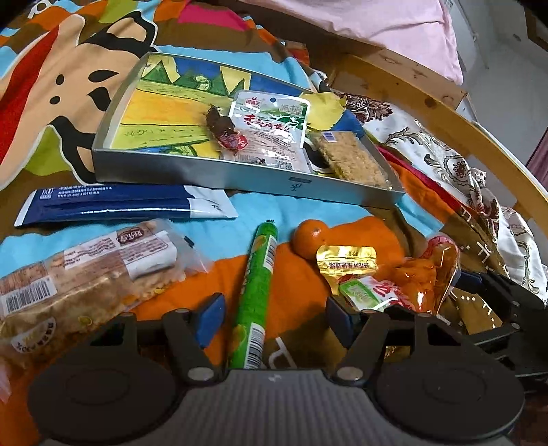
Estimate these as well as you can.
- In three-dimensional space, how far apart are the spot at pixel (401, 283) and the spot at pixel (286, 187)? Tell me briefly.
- I'd say 13.6 centimetres.
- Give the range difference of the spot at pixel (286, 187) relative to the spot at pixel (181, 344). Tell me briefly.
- The spot at pixel (286, 187) sits 16.8 centimetres further back.
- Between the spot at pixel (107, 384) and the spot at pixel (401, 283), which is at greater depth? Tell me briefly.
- The spot at pixel (401, 283) is the more distant one.
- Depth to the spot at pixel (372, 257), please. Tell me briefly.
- Around 21.6 centimetres.
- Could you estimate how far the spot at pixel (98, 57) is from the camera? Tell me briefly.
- Its depth is about 21.5 centimetres.
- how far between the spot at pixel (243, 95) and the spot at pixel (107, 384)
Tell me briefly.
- Close to 32.5 centimetres.
